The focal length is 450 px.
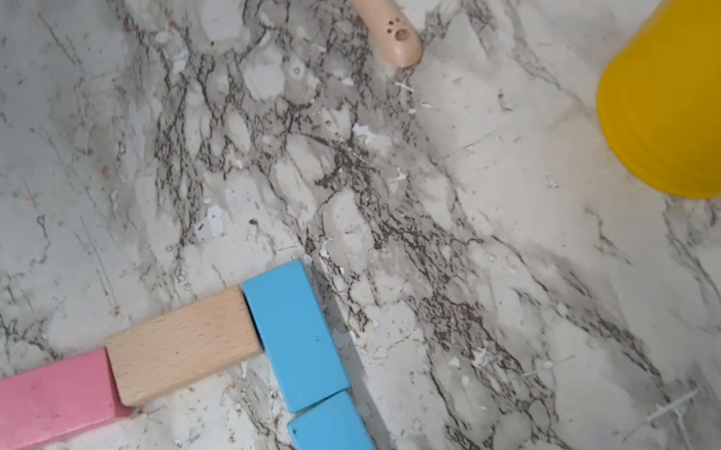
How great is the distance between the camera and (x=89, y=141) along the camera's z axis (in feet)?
0.74

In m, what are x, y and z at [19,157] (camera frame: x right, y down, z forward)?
(-0.171, -0.031, 0.220)

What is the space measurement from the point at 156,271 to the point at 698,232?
10.68 inches

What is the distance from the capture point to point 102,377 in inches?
6.88

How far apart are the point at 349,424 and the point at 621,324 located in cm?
14.0

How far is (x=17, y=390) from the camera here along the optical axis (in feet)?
0.56

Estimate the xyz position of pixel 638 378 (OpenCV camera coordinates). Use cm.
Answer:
(12.9, 6.8, 21.2)

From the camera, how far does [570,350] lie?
213 millimetres

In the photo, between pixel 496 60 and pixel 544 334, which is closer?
pixel 544 334

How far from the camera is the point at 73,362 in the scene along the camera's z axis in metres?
0.18

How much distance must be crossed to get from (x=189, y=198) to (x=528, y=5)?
0.714ft

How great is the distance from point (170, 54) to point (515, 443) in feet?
0.83

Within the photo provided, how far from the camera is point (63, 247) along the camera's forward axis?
0.21 m

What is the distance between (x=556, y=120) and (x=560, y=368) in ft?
0.41

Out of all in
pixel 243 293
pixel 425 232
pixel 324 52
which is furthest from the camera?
pixel 324 52

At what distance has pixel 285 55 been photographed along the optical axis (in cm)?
25.6

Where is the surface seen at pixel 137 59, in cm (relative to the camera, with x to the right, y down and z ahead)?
(-12.0, -8.1, 24.6)

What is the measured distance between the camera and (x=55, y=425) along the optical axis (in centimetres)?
16.6

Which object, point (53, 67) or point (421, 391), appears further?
point (53, 67)

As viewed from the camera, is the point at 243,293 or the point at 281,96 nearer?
the point at 243,293

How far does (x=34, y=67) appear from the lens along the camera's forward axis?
9.40 inches

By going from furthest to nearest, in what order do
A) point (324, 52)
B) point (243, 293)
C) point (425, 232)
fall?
1. point (324, 52)
2. point (425, 232)
3. point (243, 293)

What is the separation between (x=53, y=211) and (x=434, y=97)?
201 millimetres
